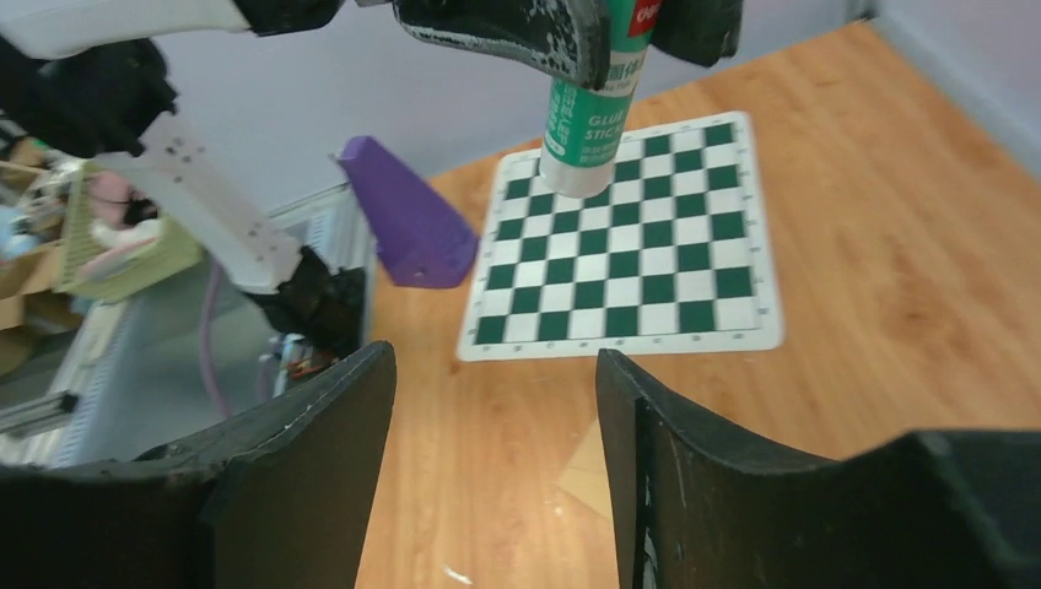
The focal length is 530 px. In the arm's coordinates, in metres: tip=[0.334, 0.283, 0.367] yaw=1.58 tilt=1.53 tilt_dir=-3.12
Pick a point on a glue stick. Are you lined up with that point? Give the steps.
Glue stick: pixel (587, 113)
Going straight down, the gripper lands at: (645, 572)
Offset right in the picture ≈ 0.040 m, ignoring height (the point only appears left of the landing spot because of the viewpoint)
Offset up in the picture ≈ 0.024 m
Picture right, in the arm's axes = (cos(yaw), sin(yaw)) = (cos(1.58), sin(1.58)) = (-0.009, 1.000)
Picture up, in the arm's axes = (-sin(yaw), cos(yaw)) = (-1.000, -0.009)
Move = offset right × picture right + offset up × picture up = 0.040 × (-0.009, 1.000) + 0.024 × (-1.000, -0.009) = (-0.024, 0.040) m
Target = tip + move = (0.334, 0.283) + (-0.024, 0.040) = (0.310, 0.323) m
Length of the move = √((-0.024)² + 0.040²) = 0.047 m
Lined up (within 0.02 m)? 0.047 ≥ 0.02, so no
